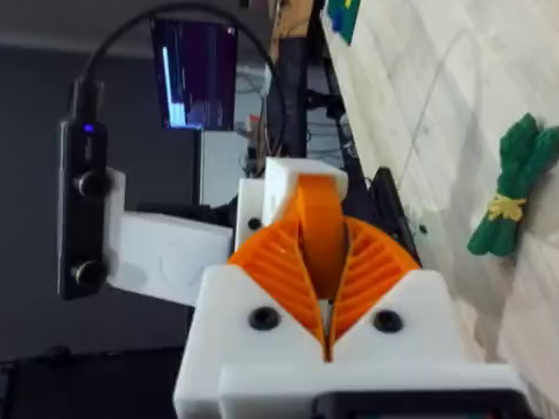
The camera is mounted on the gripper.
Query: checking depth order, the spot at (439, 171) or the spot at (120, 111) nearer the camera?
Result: the spot at (439, 171)
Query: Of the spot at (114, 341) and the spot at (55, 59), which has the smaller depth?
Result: the spot at (114, 341)
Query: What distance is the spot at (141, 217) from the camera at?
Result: roughly 0.31 metres
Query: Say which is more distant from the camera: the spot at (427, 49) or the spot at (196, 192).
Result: the spot at (196, 192)
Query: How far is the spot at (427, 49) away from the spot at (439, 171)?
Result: roughly 0.13 metres
